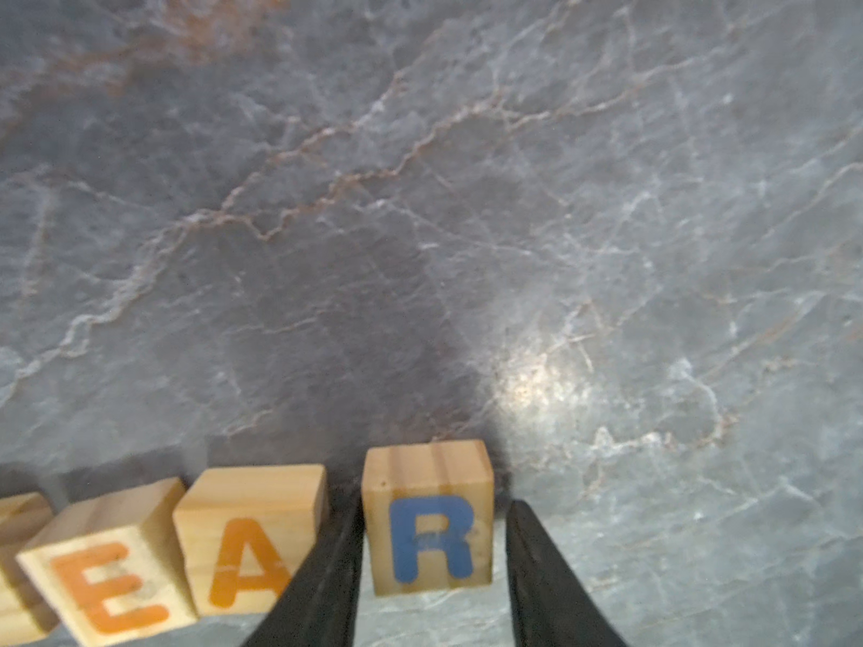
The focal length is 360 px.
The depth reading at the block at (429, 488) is 7.9 centimeters.
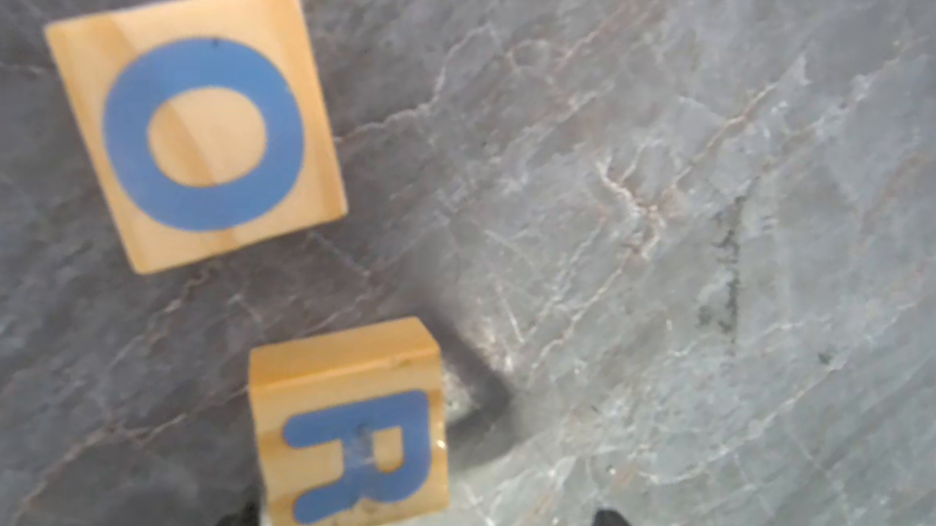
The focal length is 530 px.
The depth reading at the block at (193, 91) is 6.7 centimeters.
